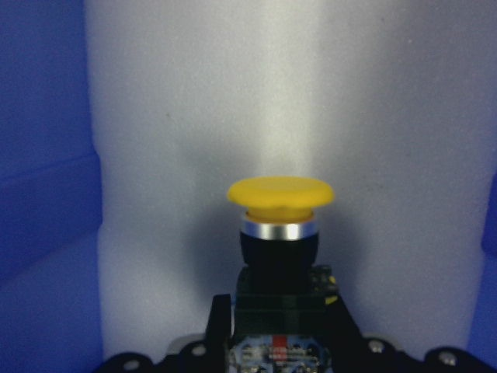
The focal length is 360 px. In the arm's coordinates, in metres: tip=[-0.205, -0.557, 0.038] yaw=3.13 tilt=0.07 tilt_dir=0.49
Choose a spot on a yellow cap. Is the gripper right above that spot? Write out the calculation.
Yellow cap: pixel (273, 198)
Where the gripper would land: (276, 297)
Error right in the image ≈ -0.001 m
Error up in the image ≈ 0.056 m
Image right, in the arm's axes = (cos(yaw), sin(yaw)) = (cos(3.13), sin(3.13)) = (-1.000, 0.012)
Image up, in the arm's axes = (-sin(yaw), cos(yaw)) = (-0.012, -1.000)
Move = error right × image right + error up × image up = -0.001 × (-1.000, 0.012) + 0.056 × (-0.012, -1.000) = (0.000, -0.056) m
New position = tip + move = (-0.205, -0.557) + (0.000, -0.056) = (-0.205, -0.613) m
Length of the move = √(0.000² + (-0.056)²) = 0.056 m
Lined up (within 0.02 m)? 0.056 ≥ 0.02, so no
